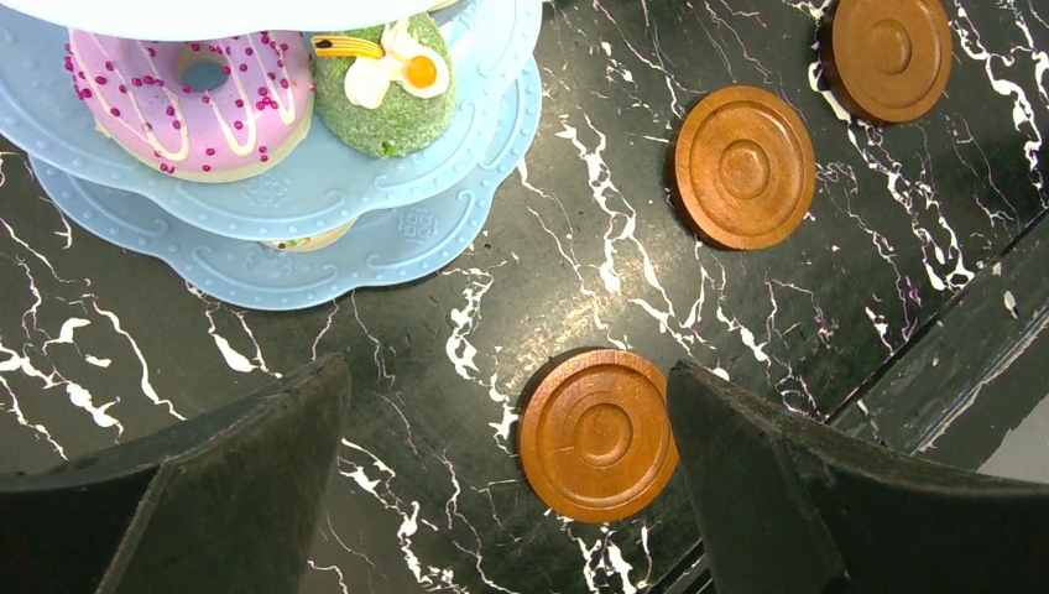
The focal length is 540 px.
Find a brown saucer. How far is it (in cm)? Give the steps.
Position in the image: (595, 446)
Opposite edges: (583, 353), (609, 522)
Apparent size = sqrt((609 - 583)^2 + (522 - 353)^2) = 171 px
True size ≈ 10.9 cm
Distance = focal length * true size / apparent size = 540 * 10.9 / 171 = 34.4 cm
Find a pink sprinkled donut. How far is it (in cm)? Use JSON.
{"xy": [217, 135], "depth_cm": 16.4}
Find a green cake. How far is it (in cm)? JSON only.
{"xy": [391, 130], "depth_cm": 19.4}
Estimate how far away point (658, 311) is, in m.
0.354
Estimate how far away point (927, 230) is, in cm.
40.8
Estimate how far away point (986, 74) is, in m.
0.420
